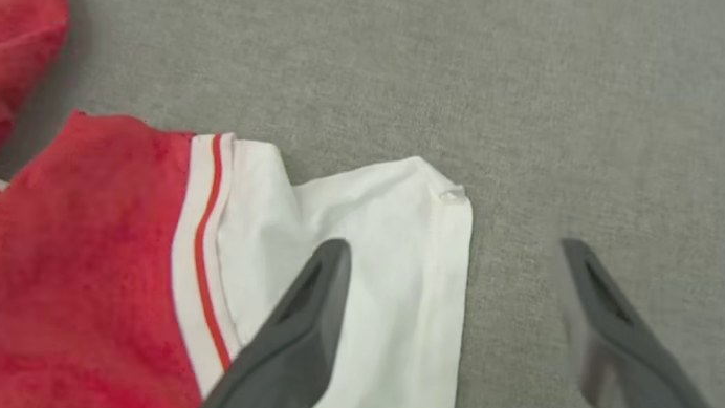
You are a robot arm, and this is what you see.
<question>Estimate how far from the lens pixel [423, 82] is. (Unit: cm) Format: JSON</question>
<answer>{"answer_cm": 24.6}</answer>
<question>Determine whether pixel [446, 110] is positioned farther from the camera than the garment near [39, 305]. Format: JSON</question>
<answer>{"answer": true}</answer>
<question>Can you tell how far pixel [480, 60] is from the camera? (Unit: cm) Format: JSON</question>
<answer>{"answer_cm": 25.1}</answer>
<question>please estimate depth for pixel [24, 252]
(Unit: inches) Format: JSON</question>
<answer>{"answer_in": 7.0}</answer>
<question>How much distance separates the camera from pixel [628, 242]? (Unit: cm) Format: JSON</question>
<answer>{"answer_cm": 21.0}</answer>
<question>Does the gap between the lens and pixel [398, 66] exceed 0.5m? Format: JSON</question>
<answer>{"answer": false}</answer>
